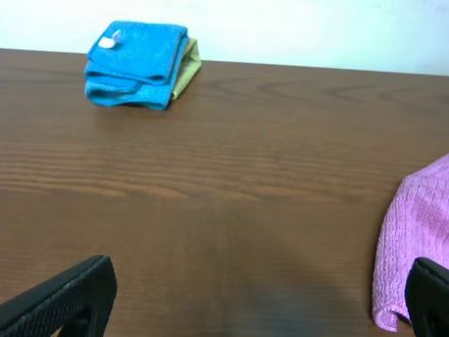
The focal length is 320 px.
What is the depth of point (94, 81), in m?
0.423
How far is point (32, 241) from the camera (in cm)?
27.3
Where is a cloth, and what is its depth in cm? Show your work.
Location: (132, 69)
Opposite edges: (89, 61), (178, 68)
Span in the image = √((178 - 89)² + (68 - 61)²) = 89 px
Actual span ≈ 11.7 cm
Distance = focal length × actual span / span in the image = 320 × 11.7 / 89 = 42.1 cm
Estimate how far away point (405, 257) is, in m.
0.279
